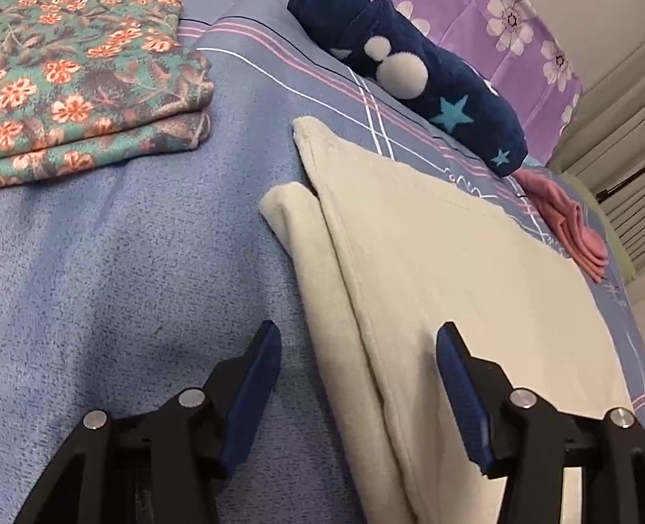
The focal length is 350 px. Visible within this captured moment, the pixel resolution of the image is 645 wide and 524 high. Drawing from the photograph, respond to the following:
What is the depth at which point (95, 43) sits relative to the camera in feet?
0.43

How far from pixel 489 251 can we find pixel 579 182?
55.42 inches

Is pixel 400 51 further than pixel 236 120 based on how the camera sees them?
Yes

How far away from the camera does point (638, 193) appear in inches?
40.11

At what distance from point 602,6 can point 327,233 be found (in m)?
1.77

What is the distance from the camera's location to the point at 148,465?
0.06 metres

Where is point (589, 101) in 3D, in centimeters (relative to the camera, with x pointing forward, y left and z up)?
(125.4, -131.3, 79.1)

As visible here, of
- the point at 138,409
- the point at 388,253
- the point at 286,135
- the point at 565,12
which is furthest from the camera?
the point at 565,12

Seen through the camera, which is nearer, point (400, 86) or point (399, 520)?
point (399, 520)

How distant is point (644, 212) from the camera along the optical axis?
983 mm

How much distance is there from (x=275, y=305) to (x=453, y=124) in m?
0.37

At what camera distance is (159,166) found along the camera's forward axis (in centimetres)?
12.5

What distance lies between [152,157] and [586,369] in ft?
1.17

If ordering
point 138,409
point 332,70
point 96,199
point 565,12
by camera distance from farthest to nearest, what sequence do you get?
point 565,12 → point 332,70 → point 96,199 → point 138,409

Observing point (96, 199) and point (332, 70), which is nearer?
point (96, 199)

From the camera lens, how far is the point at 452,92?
0.37 m

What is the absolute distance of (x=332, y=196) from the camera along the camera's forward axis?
153mm

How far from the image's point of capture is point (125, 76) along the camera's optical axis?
0.12 meters

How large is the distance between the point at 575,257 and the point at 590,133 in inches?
51.08

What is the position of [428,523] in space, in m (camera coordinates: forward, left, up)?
(0.083, -0.030, -0.081)

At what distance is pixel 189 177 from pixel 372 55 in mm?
312

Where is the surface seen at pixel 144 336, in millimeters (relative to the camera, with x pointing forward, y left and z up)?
(86, 49, -20)

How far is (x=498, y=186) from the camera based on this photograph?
406 millimetres
